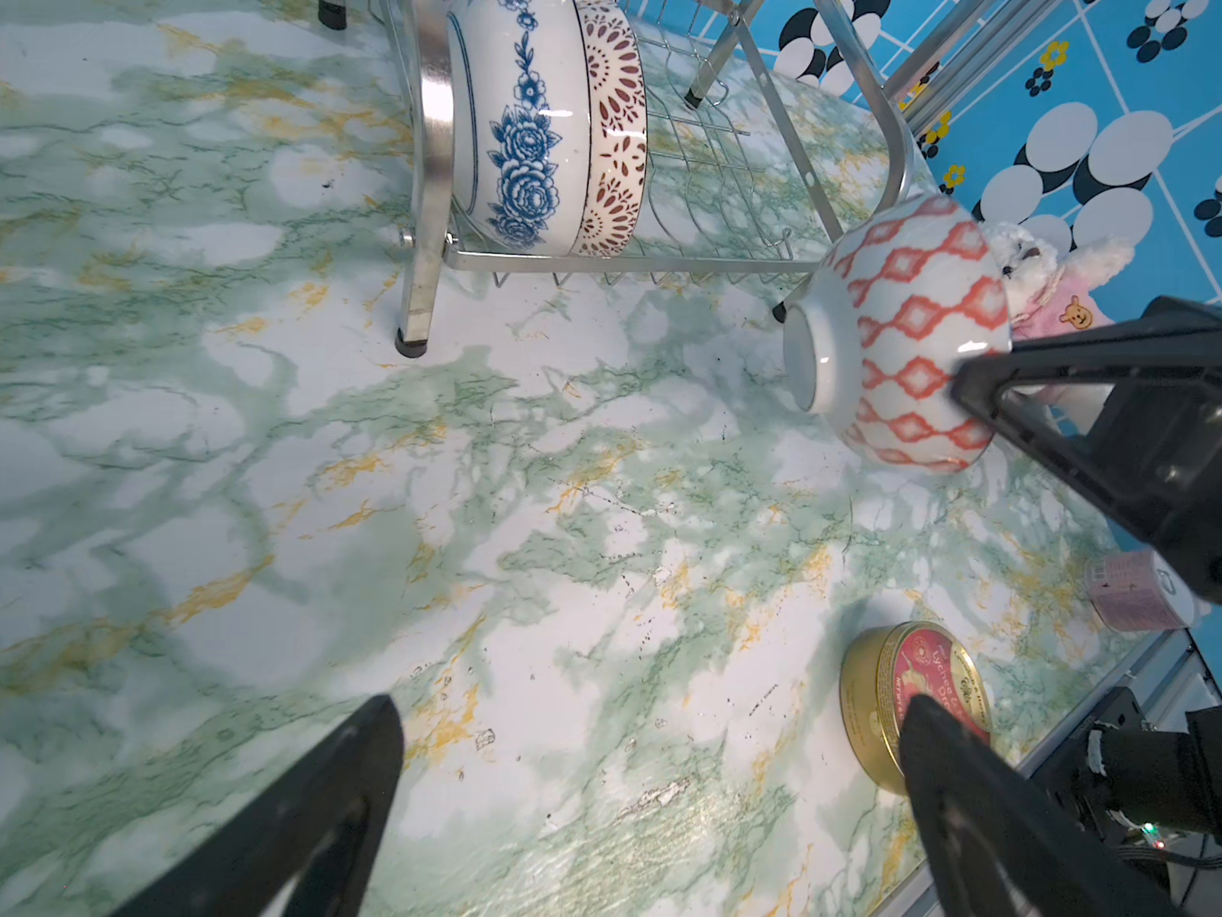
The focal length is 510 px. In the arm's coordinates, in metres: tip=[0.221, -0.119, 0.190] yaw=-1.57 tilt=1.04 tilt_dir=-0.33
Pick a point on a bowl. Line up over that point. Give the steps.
Bowl: at (900, 307)
Where the gripper would land: (451, 720)
Offset right in the image ≈ 0.102 m
Offset up in the image ≈ 0.125 m
Image right, in the arm's axes = (cos(yaw), sin(yaw)) = (cos(-1.57), sin(-1.57)) = (0.001, -1.000)
Image up, in the arm's axes = (-sin(yaw), cos(yaw)) = (1.000, 0.001)
Move = offset right × image right + offset up × image up = 0.102 × (0.001, -1.000) + 0.125 × (1.000, 0.001) = (0.125, -0.102) m
New position = tip + move = (0.221, -0.119) + (0.125, -0.102) = (0.346, -0.221) m
Length of the move = √(0.125² + (-0.102)²) = 0.161 m
Already lined up (within 0.02 m)? 0.161 ≥ 0.02, so no
